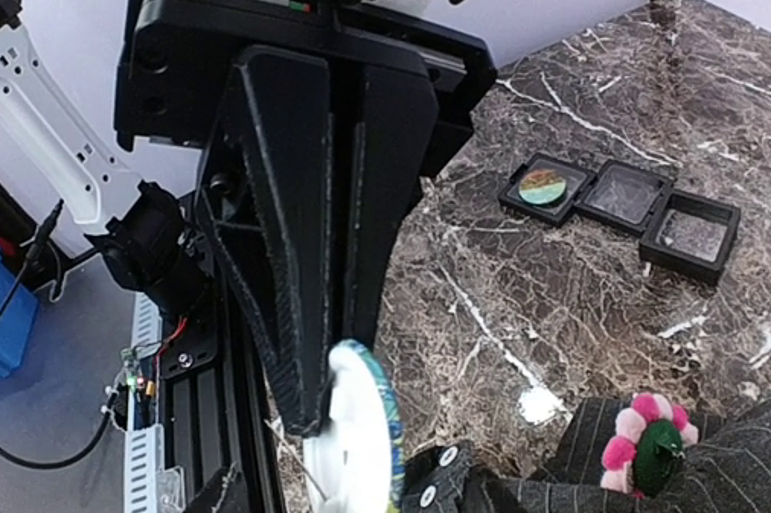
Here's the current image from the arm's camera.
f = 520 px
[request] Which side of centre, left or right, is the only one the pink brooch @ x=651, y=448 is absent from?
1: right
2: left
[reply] 2
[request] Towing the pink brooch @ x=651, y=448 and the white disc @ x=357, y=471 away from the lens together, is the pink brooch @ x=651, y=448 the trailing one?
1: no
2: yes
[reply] 1
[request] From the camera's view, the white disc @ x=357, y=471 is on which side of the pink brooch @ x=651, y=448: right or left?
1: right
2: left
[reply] 2
